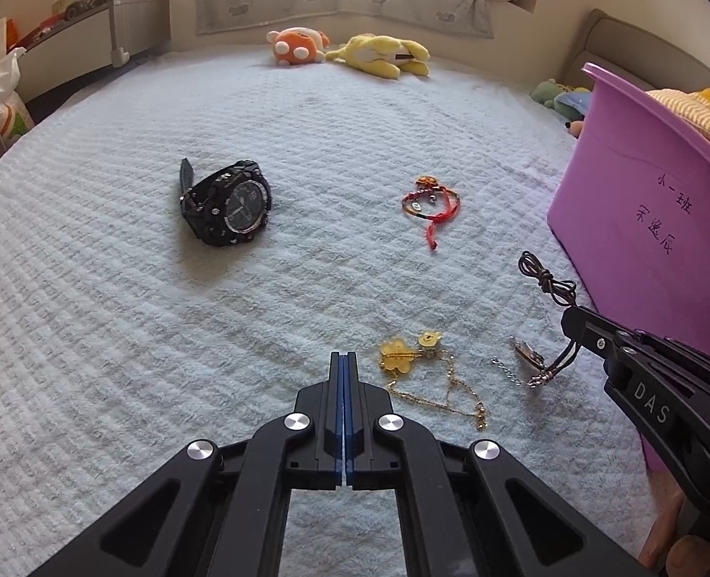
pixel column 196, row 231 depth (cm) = 20
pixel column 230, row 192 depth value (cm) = 18
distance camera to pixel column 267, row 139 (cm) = 31
